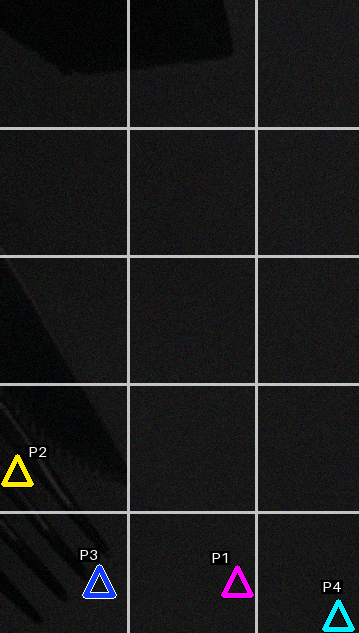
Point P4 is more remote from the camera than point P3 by 5 cm.
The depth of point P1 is 17 cm.
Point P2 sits 14 cm from the camera.
